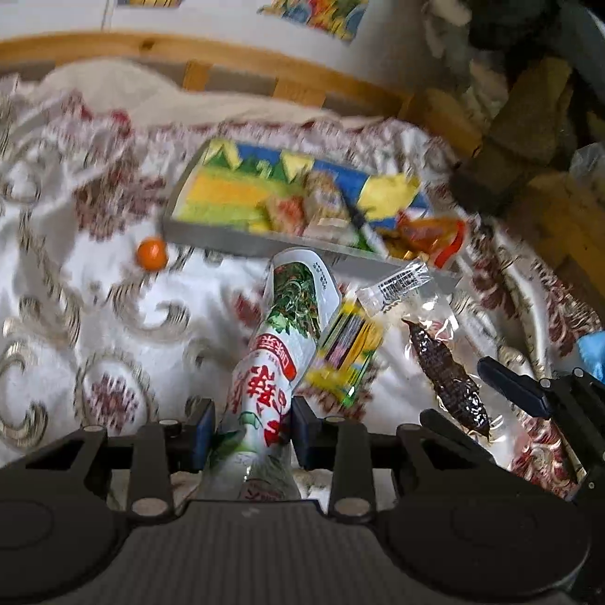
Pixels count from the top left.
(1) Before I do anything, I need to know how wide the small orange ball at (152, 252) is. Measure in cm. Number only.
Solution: 3
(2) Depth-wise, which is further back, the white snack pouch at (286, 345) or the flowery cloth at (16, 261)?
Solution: flowery cloth
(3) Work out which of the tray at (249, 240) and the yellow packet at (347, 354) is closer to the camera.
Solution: yellow packet
